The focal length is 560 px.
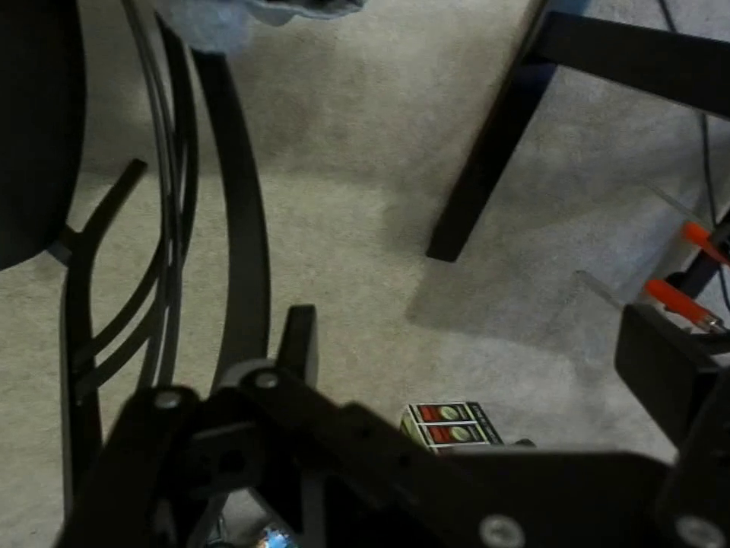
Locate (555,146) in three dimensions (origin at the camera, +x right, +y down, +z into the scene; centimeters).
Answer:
(45.0, -30.1, 131.7)

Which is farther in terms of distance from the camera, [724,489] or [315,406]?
[315,406]

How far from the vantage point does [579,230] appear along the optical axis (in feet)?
4.782

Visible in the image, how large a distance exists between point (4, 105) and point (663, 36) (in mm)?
818

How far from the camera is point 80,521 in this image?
0.080 m

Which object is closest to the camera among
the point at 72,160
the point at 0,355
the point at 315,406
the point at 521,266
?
the point at 315,406

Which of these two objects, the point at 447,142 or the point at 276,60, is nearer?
the point at 276,60

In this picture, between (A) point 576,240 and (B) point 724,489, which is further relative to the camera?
(A) point 576,240

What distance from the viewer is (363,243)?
1.337 metres

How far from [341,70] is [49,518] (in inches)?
54.84

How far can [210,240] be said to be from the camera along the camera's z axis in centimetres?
126.0

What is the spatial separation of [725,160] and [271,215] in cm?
119.1

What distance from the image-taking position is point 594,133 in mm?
1326

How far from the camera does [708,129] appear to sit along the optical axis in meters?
1.409

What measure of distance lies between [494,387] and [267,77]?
3.611ft

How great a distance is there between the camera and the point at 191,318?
1.340m

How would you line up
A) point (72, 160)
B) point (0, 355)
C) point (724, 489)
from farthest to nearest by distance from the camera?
1. point (0, 355)
2. point (72, 160)
3. point (724, 489)

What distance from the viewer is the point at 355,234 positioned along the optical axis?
4.324 feet

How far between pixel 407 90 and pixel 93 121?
0.632m

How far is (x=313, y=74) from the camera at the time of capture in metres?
1.127

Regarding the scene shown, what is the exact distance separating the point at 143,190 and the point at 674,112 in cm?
124.4

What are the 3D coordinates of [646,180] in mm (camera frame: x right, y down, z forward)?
(722, -241, 1429)

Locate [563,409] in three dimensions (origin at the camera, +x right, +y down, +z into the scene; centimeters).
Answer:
(64.7, 44.0, 181.3)
